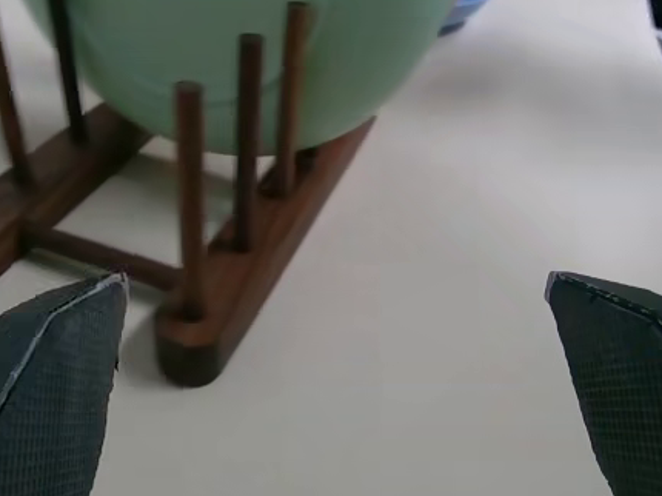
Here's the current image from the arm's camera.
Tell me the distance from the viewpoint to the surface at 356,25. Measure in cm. 20.6cm.
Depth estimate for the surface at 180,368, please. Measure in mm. 186mm.
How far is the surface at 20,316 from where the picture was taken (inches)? 2.9in.
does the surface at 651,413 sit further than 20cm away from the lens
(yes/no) No.
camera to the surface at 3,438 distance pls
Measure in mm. 59mm.
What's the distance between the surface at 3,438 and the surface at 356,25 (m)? 0.180m.
